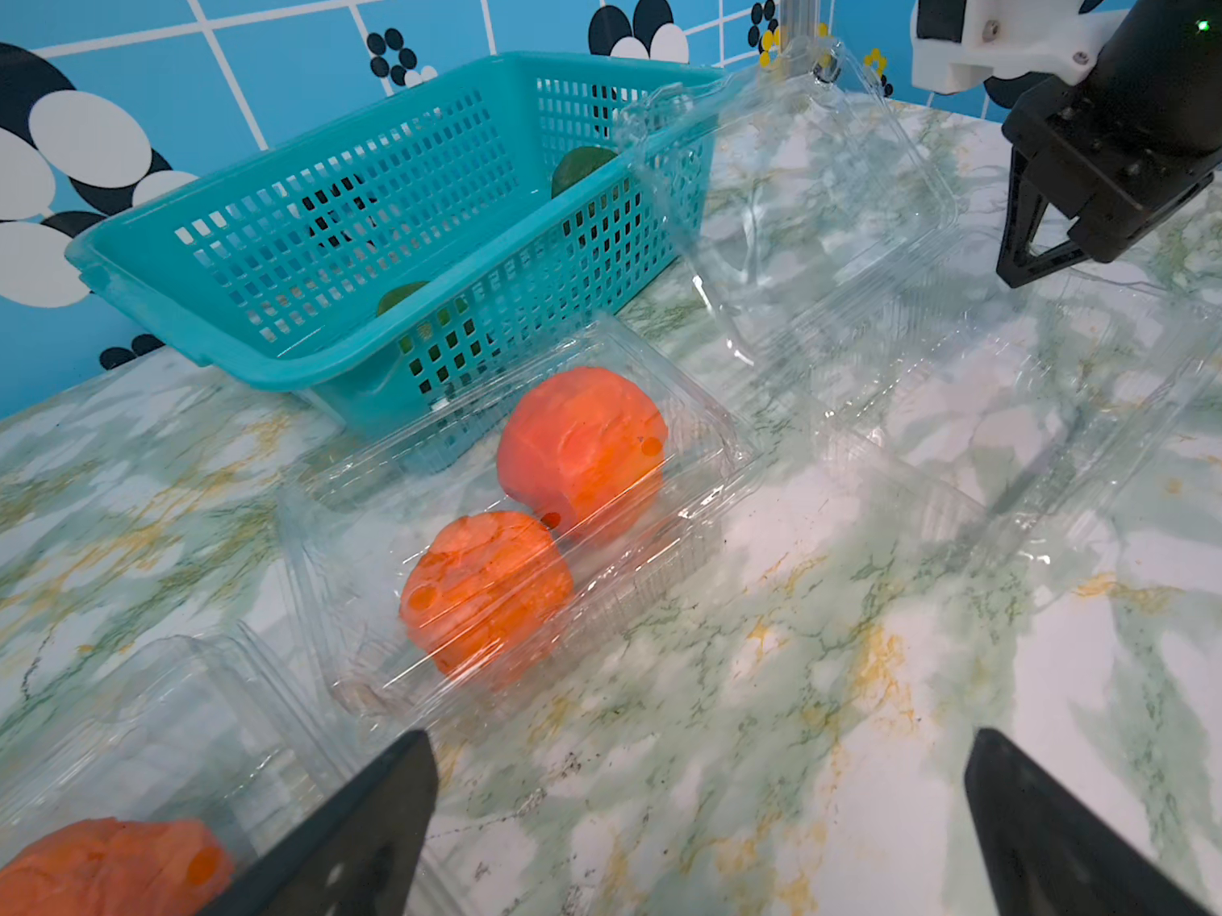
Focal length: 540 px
Question: Suppose the image is mirrored so that its top and bottom trade places. Is the container @ (364, 512) then on the right or left side?
Answer: left

Question: Which side of centre, left or right, is the only one the part of the teal basket @ (256, 267) is absent from?
Answer: right

Question: To set a sponge in the same half of the image as the part of the container @ (364, 512), should the robot put it in the left or right half?
Answer: left

